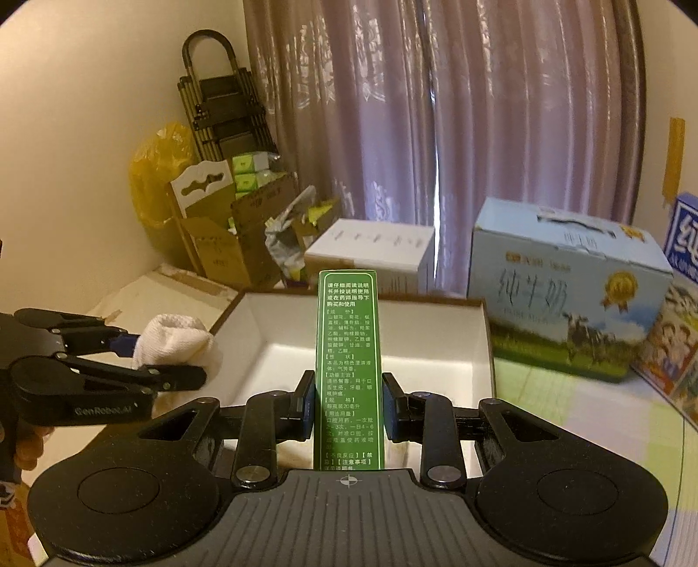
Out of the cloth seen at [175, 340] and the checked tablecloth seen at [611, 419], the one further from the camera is the checked tablecloth.
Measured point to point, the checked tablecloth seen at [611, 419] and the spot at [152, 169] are 1.651 m apart.
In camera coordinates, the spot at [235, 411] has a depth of 0.091 m.
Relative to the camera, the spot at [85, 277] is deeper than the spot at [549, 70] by 0.422 m.
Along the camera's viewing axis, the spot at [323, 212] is 1.061 m out.
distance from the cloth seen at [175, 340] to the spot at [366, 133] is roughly 1.446 m
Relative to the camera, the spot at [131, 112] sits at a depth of 1.105 m.
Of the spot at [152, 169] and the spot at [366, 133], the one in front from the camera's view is the spot at [152, 169].
